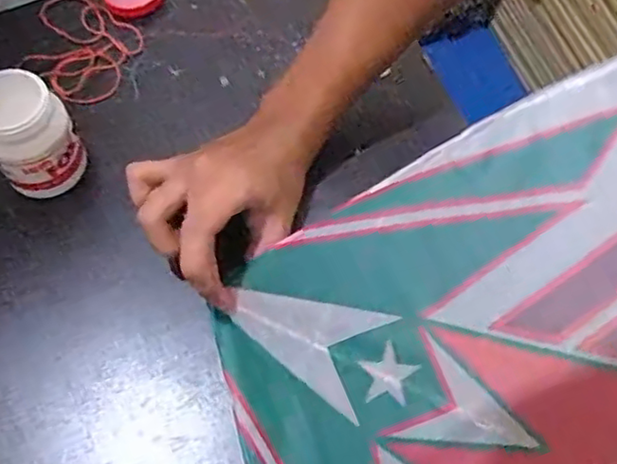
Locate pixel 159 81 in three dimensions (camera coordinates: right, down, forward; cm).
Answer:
(-12.2, -12.3, 52.2)

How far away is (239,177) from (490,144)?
0.15 meters

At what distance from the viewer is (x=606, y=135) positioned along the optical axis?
354 mm

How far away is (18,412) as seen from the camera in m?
0.41

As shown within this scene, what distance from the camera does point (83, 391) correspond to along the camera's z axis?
413mm

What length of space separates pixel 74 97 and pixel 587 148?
37.4 cm

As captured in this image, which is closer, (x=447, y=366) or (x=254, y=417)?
(x=447, y=366)

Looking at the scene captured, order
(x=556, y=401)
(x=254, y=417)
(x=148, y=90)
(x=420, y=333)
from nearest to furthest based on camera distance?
(x=556, y=401) < (x=420, y=333) < (x=254, y=417) < (x=148, y=90)

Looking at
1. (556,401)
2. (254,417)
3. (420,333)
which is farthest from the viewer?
(254,417)

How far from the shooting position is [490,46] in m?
0.90

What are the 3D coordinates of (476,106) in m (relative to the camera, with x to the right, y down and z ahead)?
(0.245, -0.183, 0.940)

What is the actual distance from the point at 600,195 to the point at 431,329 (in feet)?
0.38

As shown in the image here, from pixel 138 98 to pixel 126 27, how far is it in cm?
6.4

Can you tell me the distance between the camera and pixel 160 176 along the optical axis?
0.43 metres

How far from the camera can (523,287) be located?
1.134 ft

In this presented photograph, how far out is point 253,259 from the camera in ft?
1.38

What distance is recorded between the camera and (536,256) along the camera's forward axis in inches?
13.68

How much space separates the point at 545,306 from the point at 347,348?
11.3 centimetres

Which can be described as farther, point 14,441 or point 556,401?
point 14,441

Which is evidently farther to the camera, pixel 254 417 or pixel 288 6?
pixel 288 6

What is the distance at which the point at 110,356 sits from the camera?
423 mm

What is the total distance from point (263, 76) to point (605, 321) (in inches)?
12.62

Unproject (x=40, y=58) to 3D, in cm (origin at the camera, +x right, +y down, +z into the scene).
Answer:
(-21.5, -13.9, 50.8)
